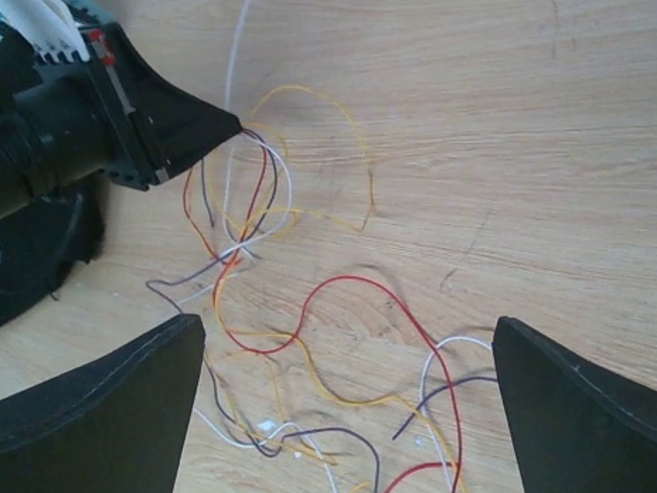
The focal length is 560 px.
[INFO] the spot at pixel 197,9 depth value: 61.6 centimetres
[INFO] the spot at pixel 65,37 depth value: 31.8 centimetres
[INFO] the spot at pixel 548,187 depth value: 33.6 centimetres
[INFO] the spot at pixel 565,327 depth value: 30.6 centimetres
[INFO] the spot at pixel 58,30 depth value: 31.5 centimetres
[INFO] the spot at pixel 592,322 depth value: 29.9 centimetres
